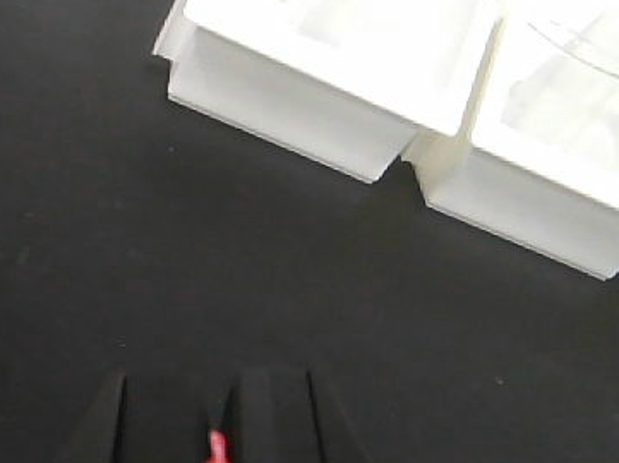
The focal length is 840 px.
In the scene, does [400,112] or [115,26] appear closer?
[400,112]

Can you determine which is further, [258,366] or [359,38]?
[359,38]

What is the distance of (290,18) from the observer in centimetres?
55.6

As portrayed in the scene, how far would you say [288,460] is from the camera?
0.089m

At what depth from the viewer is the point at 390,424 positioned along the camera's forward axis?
324 millimetres

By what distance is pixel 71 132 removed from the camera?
0.364 meters

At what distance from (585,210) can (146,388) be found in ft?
1.385

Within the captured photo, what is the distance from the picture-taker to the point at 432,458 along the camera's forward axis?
1.057ft

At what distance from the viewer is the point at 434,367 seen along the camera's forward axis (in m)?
0.368

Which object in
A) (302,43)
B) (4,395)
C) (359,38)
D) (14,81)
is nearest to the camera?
(4,395)

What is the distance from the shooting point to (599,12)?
0.639 meters

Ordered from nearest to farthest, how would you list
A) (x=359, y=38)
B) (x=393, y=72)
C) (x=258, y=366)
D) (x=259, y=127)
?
(x=258, y=366), (x=259, y=127), (x=393, y=72), (x=359, y=38)

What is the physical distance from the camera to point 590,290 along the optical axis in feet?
1.660

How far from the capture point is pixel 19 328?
0.863 feet

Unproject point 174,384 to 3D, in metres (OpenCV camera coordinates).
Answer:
(-0.017, 0.019, 0.103)

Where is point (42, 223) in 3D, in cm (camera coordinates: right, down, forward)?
(-10.0, -0.3, 30.8)

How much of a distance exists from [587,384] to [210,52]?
24.0 cm

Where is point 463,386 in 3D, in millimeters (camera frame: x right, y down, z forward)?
(64, 65, 368)

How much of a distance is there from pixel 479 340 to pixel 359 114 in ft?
0.414

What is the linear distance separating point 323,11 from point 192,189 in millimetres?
233

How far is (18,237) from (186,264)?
0.069m

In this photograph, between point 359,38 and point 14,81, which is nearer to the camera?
point 14,81

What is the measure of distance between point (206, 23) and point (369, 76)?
8.5 cm
